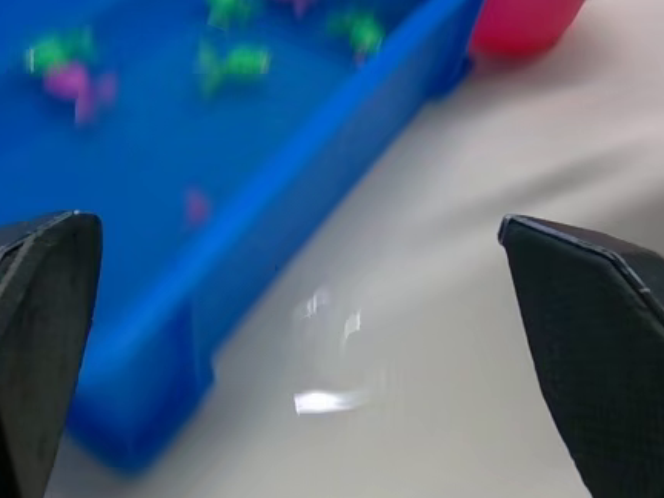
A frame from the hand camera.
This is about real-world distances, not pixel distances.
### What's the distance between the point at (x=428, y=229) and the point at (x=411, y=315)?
My estimate is 4.8cm.

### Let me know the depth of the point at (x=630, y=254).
7.7cm.

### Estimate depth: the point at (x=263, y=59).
The point at (x=263, y=59) sits about 32.5cm away.

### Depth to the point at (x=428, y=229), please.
I'd say 28.3cm.

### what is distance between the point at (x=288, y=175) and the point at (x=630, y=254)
roughly 12.6cm

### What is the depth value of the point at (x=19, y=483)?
Maybe 6.3cm.

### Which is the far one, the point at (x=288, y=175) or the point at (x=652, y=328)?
It would be the point at (x=288, y=175).

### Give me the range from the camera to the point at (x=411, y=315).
Roughly 25.2cm from the viewpoint.

